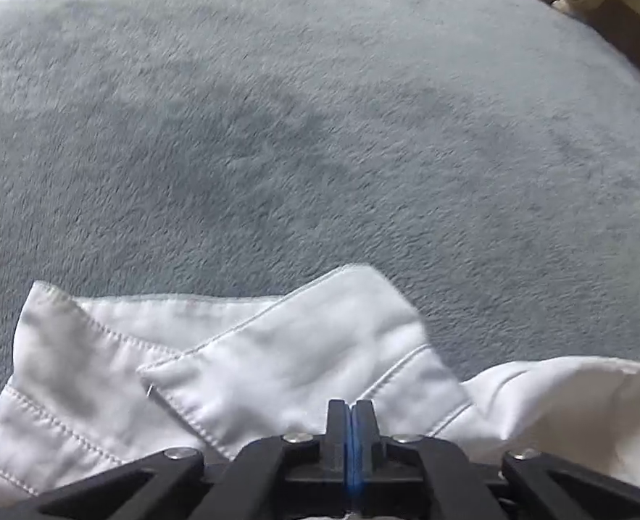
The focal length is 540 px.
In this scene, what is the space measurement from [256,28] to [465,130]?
0.576 ft

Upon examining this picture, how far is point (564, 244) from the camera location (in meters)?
0.308

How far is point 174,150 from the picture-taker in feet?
0.920

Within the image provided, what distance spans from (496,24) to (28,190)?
0.502m

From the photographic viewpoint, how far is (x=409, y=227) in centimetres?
28.1

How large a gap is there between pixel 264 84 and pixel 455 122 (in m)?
0.133

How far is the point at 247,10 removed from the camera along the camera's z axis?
1.361 feet

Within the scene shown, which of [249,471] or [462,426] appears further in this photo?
[462,426]

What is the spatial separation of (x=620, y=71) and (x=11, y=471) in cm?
72.6

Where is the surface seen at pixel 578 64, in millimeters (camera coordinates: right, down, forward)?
(289, -226, 545)

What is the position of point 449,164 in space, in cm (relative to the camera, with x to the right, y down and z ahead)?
(7.9, -5.9, 32.9)

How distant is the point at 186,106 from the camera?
309 millimetres

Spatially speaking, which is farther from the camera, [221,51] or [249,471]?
[221,51]

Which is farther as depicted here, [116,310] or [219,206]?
[219,206]

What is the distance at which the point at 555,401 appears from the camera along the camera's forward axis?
19.1 cm

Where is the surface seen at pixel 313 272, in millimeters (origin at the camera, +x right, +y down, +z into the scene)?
(-3, 6, 246)

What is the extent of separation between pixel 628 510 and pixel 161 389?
145 mm

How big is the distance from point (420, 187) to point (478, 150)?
0.238 ft

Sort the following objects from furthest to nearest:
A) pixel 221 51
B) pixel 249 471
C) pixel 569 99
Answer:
1. pixel 569 99
2. pixel 221 51
3. pixel 249 471

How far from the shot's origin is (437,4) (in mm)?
531

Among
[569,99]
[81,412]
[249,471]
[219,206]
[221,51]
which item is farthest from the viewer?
[569,99]

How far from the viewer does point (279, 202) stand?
0.888 feet

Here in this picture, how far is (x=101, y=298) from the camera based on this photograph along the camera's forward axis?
0.212 m
